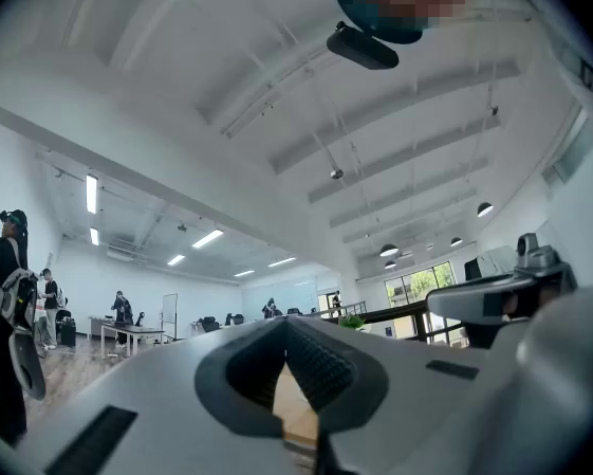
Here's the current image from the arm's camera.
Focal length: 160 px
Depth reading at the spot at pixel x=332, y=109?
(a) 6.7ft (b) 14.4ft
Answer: (a)
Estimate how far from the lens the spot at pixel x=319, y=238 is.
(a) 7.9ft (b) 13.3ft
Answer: (b)
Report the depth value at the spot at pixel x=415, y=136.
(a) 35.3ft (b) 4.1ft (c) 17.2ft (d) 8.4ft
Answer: (d)
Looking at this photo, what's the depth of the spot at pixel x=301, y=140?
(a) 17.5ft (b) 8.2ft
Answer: (b)
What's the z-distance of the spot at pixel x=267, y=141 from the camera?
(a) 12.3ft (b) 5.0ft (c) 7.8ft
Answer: (c)
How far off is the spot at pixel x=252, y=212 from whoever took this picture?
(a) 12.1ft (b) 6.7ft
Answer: (b)
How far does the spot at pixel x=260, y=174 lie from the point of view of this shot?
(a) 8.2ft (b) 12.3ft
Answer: (a)
